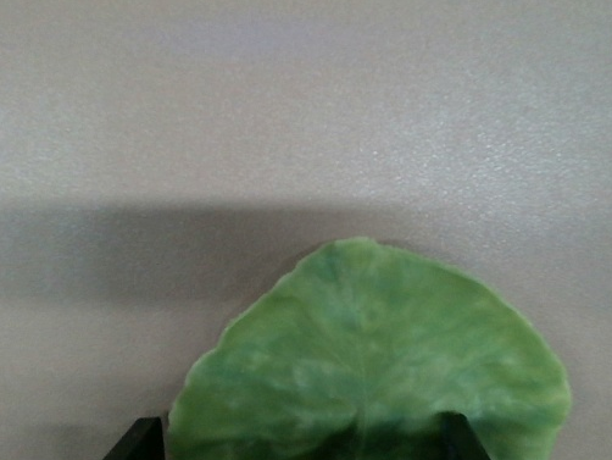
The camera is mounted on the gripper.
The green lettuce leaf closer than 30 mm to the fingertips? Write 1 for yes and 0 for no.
0
